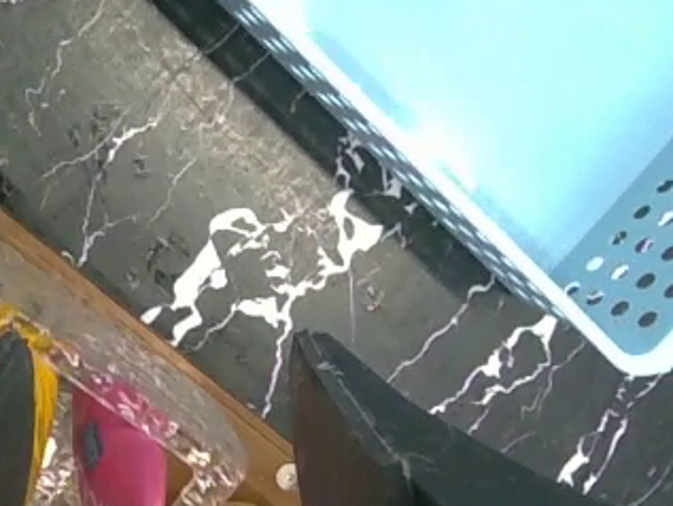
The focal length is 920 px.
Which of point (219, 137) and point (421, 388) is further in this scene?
point (421, 388)

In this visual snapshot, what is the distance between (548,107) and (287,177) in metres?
0.118

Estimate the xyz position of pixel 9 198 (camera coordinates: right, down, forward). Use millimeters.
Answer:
(-131, -22, 353)

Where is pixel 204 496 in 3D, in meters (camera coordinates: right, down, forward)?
(-0.041, 0.074, 0.280)

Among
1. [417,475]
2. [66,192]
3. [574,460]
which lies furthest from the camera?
[574,460]

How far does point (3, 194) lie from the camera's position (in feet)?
1.154

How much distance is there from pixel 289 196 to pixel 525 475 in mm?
307

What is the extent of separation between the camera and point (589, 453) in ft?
1.491

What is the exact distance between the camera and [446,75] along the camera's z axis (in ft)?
1.307

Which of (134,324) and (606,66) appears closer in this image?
(134,324)

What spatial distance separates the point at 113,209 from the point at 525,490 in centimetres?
30.4

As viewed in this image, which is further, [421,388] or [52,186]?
[421,388]

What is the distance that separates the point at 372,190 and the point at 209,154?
0.072m

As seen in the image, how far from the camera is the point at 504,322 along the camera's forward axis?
1.408 ft

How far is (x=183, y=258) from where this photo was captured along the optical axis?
37.9 cm

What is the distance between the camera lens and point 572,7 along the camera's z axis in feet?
1.348

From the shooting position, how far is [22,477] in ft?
0.411

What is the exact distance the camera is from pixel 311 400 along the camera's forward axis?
0.125 m

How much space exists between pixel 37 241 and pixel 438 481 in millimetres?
275

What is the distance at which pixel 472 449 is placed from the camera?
3.80 inches

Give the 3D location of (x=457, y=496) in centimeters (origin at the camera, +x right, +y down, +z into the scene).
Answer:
(1.0, 2.0, 8.1)

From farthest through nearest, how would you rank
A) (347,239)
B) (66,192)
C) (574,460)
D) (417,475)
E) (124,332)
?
(574,460) > (347,239) > (66,192) > (124,332) > (417,475)

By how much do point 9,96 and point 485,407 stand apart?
0.817 ft
